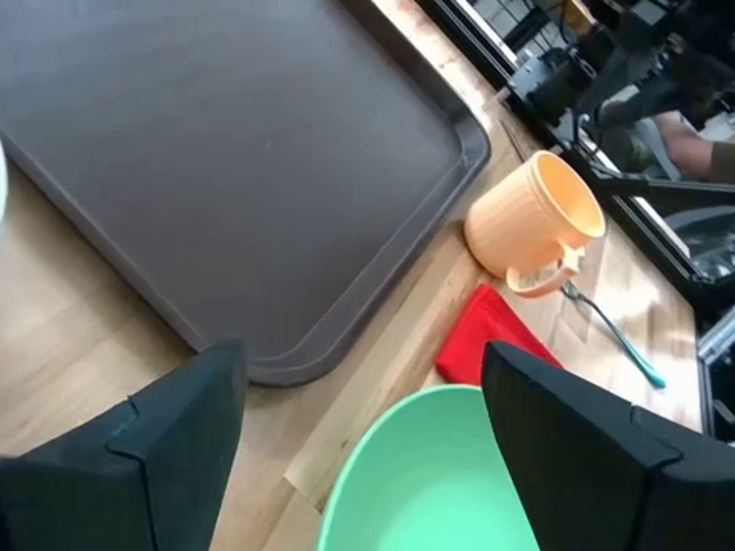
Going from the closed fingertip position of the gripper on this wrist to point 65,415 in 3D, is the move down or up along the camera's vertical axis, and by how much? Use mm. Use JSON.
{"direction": "down", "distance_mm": 40}

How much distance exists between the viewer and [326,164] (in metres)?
0.391

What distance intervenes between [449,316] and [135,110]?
26.8 cm

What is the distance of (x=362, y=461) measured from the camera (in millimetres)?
241

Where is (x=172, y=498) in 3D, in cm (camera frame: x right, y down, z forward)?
(-2.7, 3.0, 6.5)

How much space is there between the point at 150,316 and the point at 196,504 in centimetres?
19.1

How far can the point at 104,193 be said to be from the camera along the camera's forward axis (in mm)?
259

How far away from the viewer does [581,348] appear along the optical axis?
497 millimetres

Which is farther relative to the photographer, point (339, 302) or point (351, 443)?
point (339, 302)

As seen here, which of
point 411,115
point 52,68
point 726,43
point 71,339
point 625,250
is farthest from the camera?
point 625,250

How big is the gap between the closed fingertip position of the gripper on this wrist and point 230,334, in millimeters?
173

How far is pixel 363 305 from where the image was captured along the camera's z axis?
321 millimetres

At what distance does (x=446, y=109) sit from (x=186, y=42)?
0.300 meters

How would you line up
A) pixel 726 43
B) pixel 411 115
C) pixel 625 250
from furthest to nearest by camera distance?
pixel 625 250, pixel 411 115, pixel 726 43

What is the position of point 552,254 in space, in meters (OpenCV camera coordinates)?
(0.150, -0.017, 0.419)

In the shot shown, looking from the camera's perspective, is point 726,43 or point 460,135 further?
point 460,135

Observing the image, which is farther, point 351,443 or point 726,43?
point 726,43

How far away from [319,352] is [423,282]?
5.69 inches

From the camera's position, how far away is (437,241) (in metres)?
0.439

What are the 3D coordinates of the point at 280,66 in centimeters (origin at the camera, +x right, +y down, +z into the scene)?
(-7.4, -17.8, 41.9)

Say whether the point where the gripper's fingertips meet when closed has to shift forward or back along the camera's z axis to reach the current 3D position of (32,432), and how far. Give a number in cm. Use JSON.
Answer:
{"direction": "forward", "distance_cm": 8.0}

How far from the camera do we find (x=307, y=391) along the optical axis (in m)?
0.282

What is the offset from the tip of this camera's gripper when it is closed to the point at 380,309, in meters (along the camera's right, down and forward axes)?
(0.008, 0.004, 0.243)

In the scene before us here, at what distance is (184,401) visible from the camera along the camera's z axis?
0.073 m

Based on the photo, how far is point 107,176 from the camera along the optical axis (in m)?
0.265

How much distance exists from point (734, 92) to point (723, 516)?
429 mm

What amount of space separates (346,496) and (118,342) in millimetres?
130
